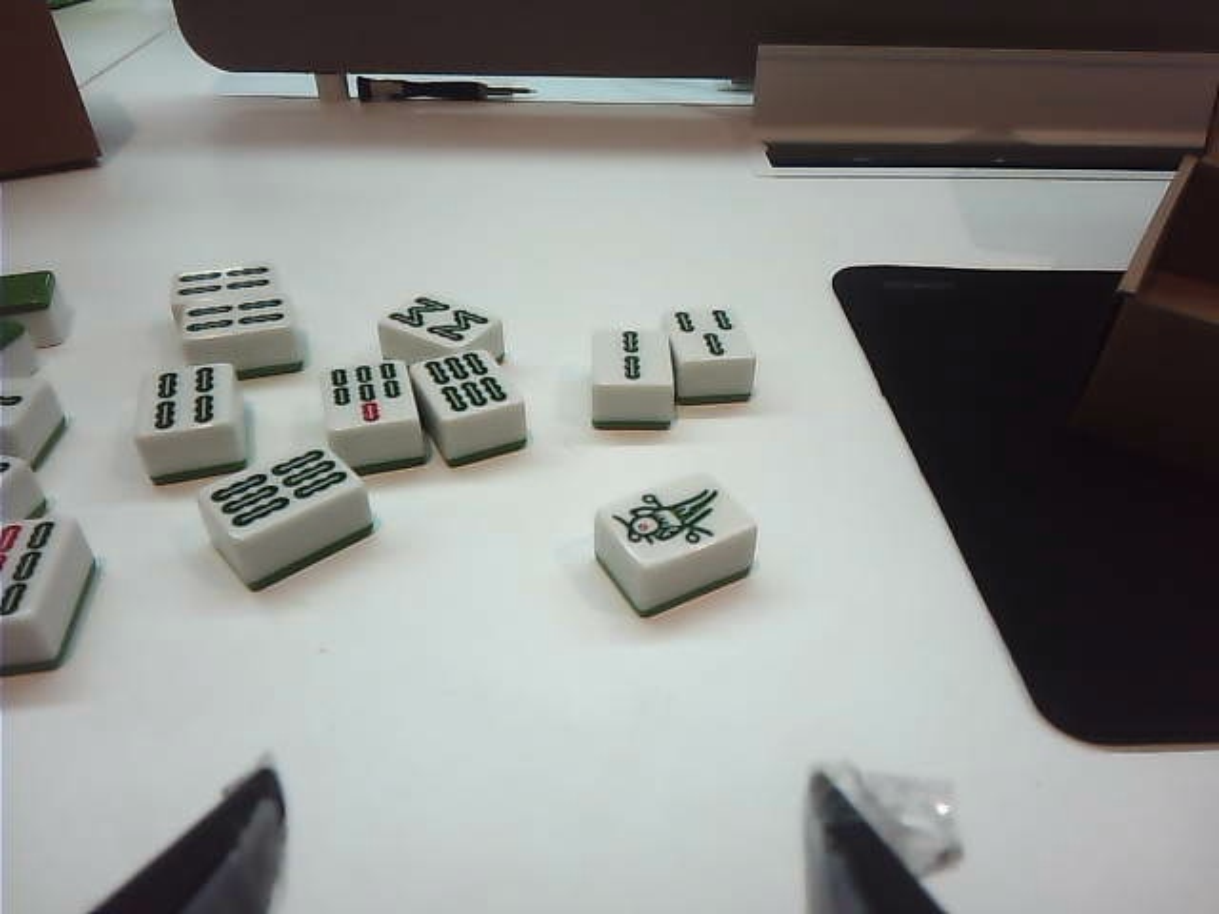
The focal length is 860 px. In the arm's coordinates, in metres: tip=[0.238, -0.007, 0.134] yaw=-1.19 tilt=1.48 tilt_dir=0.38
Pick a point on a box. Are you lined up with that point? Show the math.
Box: pixel (1153, 385)
Where the gripper would land, going straight down: below the picture
Gap right in the picture ~ 0.203 m
Gap up in the picture ~ 0.228 m
Picture right, in the arm's axes = (cos(yaw), sin(yaw)) = (cos(-1.19), sin(-1.19)) = (0.372, -0.928)
Picture up, in the arm's axes = (-sin(yaw), cos(yaw)) = (0.928, 0.372)
Move = gap right * picture right + gap up * picture up = 0.203 * (0.372, -0.928) + 0.228 * (0.928, 0.372) = (0.287, -0.104) m
Goal = tip + move = (0.238, -0.007) + (0.287, -0.104) = (0.525, -0.111) m
Distance to move = sqrt(0.287**2 + (-0.104)**2) = 0.305 m
Lined up (within 0.02 m)? 0.305 >= 0.02, so no
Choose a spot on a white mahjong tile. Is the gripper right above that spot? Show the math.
White mahjong tile: pixel (679, 537)
Where the gripper would land, going straight down: below the picture
Gap right in the picture ~ 0.023 m
Gap up in the picture ~ 0.150 m
Picture right, in the arm's axes = (cos(yaw), sin(yaw)) = (cos(-1.19), sin(-1.19)) = (0.372, -0.928)
Picture up, in the arm's axes = (-sin(yaw), cos(yaw)) = (0.928, 0.372)
Move = gap right * picture right + gap up * picture up = 0.023 * (0.372, -0.928) + 0.150 * (0.928, 0.372) = (0.148, 0.034) m
Goal = tip + move = (0.238, -0.007) + (0.148, 0.034) = (0.386, 0.027) m
Distance to move = sqrt(0.148**2 + 0.034**2) = 0.152 m
Lined up (within 0.02 m)? 0.152 >= 0.02, so no
